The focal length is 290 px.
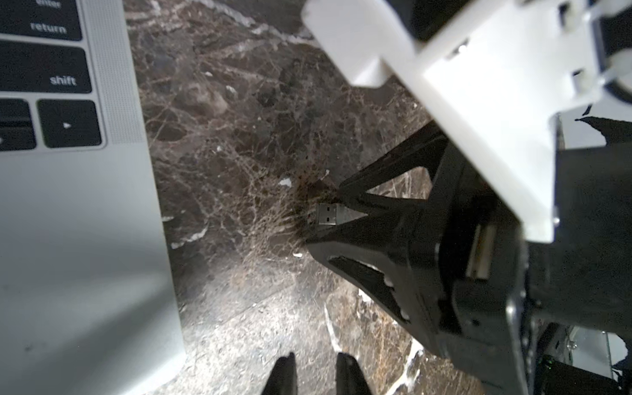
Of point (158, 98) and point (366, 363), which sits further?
point (366, 363)

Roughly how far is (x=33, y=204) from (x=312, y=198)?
0.125 meters

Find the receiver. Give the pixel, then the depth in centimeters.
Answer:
(330,215), 18.6 centimeters

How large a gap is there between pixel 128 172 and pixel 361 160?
0.462 feet

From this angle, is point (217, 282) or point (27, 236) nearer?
point (27, 236)

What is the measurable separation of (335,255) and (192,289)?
0.231ft

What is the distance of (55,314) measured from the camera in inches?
4.02

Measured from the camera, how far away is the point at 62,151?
10.6 cm

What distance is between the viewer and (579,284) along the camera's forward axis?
0.073 metres

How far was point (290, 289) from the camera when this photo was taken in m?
0.167

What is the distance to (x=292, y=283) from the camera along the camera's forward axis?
0.168m

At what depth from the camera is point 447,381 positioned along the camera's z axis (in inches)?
9.76

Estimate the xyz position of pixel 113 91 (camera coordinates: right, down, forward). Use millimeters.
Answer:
(-81, -40, 116)

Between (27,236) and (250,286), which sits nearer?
(27,236)

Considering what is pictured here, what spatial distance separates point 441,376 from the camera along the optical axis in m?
0.244

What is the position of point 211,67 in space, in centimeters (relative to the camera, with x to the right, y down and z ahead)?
(-5.3, -6.2, 14.9)

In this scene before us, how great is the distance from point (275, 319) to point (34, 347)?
0.098 meters

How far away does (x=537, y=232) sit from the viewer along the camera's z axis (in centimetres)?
7.2
